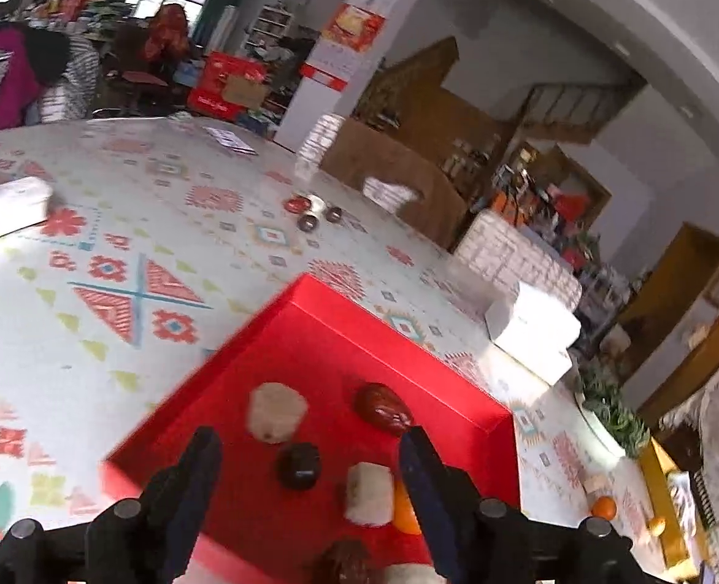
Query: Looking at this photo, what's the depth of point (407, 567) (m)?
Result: Its depth is about 0.148 meters.
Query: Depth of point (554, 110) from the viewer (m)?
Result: Somewhere near 3.994 meters.
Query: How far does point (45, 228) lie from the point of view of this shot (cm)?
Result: 23.5 centimeters, roughly.
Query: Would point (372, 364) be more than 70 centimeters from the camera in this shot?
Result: no
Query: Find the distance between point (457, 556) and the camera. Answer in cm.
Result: Roughly 5.9 centimeters.
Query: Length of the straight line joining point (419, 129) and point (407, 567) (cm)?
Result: It comes to 409.9 centimeters.
